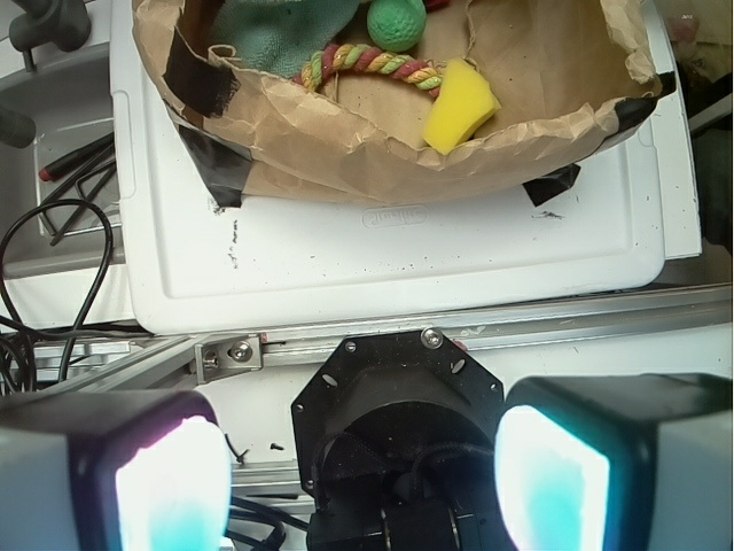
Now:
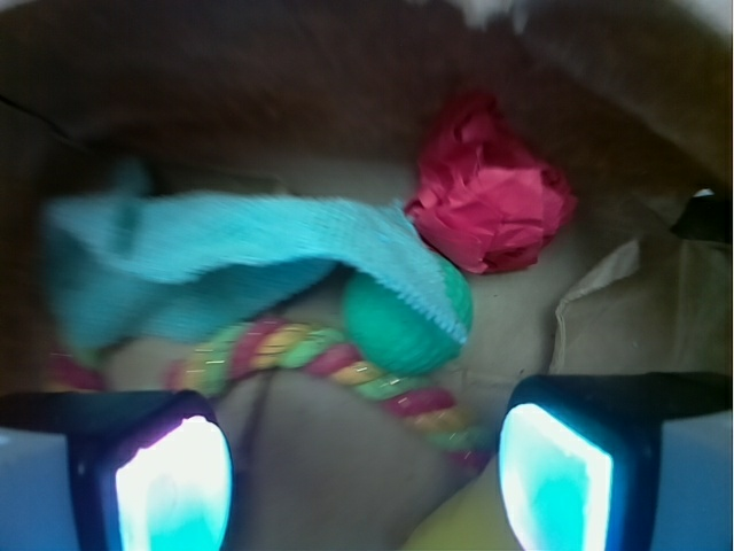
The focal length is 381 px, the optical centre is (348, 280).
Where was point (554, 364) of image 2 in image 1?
[471, 41]
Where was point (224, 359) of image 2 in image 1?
[318, 61]
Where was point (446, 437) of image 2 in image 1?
[428, 84]
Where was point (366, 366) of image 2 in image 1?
[384, 55]
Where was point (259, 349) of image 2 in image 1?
[333, 57]
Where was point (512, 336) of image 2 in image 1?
[449, 34]
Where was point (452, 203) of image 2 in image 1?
out of view
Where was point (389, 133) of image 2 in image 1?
out of view
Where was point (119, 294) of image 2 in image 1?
[261, 48]
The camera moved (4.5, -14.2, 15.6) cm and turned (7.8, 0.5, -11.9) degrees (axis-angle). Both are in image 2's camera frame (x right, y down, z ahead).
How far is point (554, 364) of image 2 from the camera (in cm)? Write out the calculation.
Same point in image 1: (471, 41)
Lens distortion: too large to triangulate
Estimated depth ~ 12.8 cm
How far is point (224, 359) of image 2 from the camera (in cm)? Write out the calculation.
Same point in image 1: (318, 61)
Lens distortion: small
With the camera's turn undone = (318, 61) rotated by (-7.8, -0.5, 11.9) degrees = (354, 123)
Shift in y = 123 - 359 = -236 px
Pixels from centre = 123 - 280 = -157 px
Depth = (focal length * move down - pixels from centre * move ahead) / shift = (381 * (-14.2) - (-157) * 15.6) / (-236) = (-5410.2 - (-2449.2)) / (-236) = -2961 / (-236) = 12.5 cm
